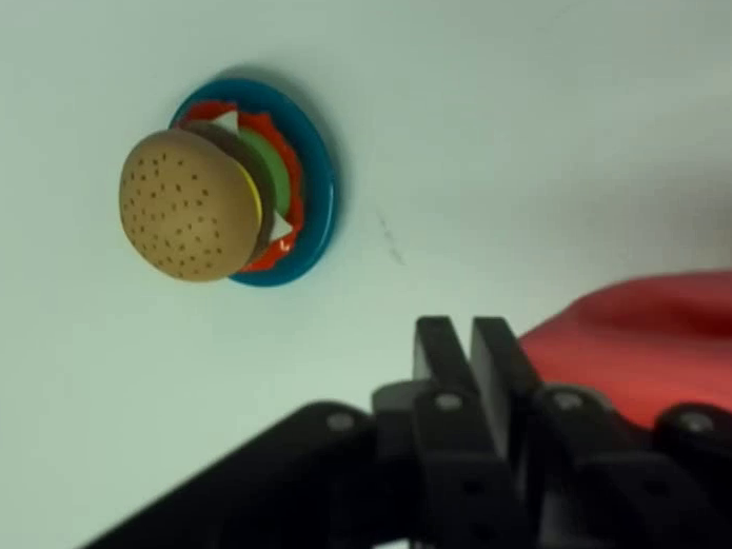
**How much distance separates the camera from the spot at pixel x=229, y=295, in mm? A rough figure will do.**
406 mm, roughly.

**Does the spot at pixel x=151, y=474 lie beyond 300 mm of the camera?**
yes

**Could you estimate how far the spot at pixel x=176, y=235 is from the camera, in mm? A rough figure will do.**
Estimated at 328 mm.

